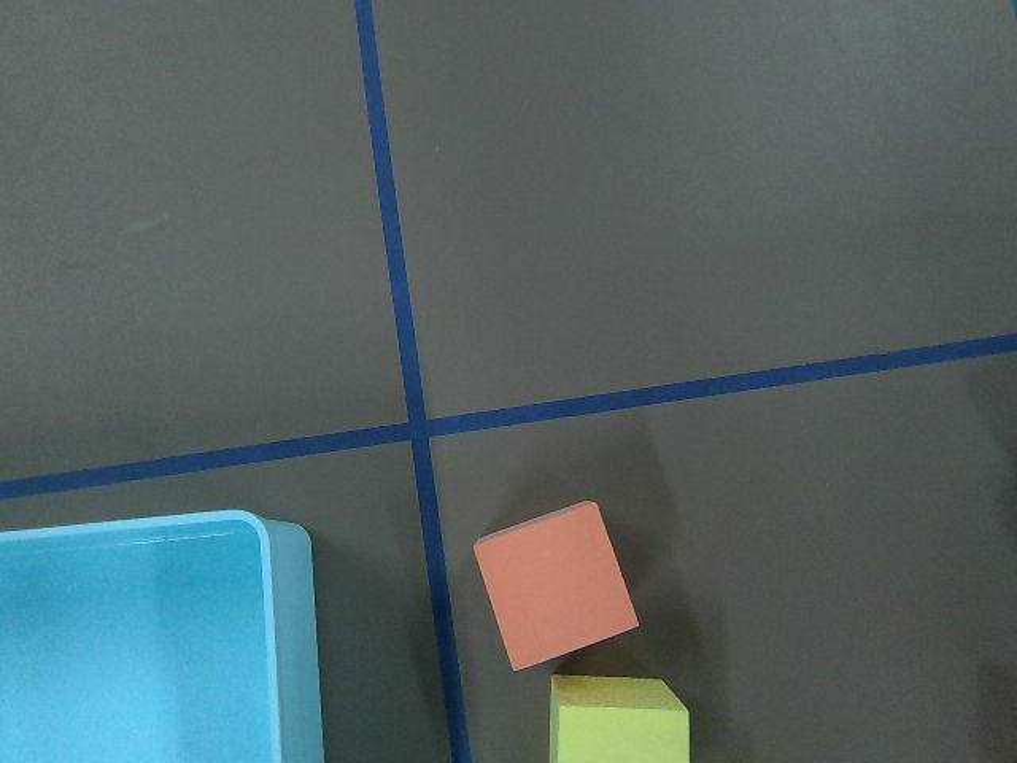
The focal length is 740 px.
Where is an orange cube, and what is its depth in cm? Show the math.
Pixel: (549, 568)
Opposite edges: (532, 521), (576, 648)
Size in the image = √((576 - 532)² + (648 - 521)²) = 134 px
True size ≈ 6.2 cm
Depth = focal length × true size / size in the image = 740 × 6.2 / 134 = 34.2 cm
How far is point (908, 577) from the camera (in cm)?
40.8
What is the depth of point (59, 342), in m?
0.42
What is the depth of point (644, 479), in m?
0.41
